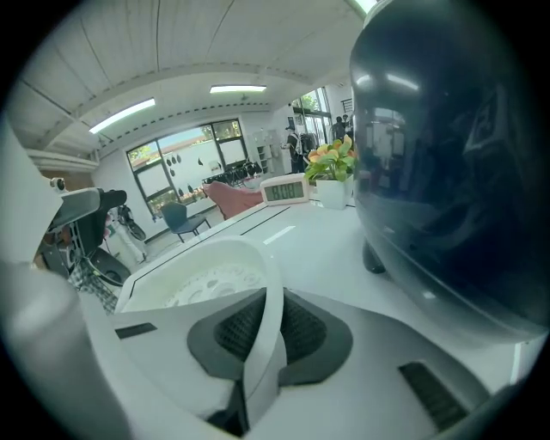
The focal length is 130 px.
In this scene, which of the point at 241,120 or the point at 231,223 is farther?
the point at 241,120

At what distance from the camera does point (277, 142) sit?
383.9 cm

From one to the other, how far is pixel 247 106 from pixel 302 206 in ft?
15.77

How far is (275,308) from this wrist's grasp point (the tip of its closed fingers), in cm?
2.2

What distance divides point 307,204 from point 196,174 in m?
4.11

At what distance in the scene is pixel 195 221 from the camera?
176.1cm

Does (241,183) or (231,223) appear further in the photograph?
(241,183)

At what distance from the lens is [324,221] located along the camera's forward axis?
25.4 centimetres

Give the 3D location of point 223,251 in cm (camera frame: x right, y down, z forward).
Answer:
(-6.8, 3.7, 16.3)

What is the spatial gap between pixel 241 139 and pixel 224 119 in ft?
2.66

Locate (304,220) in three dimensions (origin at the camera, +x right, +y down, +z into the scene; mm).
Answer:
(63, -7, 274)

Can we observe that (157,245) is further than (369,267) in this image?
Yes

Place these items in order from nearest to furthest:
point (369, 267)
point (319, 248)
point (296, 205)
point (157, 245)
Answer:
point (369, 267)
point (319, 248)
point (296, 205)
point (157, 245)

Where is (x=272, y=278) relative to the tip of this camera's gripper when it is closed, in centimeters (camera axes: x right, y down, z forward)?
(0.5, -0.5, 0.3)

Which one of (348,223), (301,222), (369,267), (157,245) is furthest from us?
(157,245)

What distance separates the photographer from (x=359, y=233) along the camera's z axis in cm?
19.6

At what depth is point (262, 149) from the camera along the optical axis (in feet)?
12.31

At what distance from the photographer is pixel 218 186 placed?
127.9 cm

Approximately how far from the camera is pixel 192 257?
0.17 metres

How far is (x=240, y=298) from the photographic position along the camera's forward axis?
89mm

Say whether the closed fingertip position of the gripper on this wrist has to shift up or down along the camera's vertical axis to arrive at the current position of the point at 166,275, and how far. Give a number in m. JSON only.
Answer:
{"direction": "down", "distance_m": 0.023}

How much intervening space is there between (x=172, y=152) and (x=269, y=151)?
112.85 inches

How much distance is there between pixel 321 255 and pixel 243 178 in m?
3.06

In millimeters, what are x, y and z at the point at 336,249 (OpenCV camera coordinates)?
(93, 39, 183)

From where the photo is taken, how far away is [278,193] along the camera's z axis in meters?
0.36

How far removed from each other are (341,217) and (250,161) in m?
4.47

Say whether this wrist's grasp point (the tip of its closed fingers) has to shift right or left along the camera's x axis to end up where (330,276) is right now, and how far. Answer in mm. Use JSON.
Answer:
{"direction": "right", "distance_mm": 76}
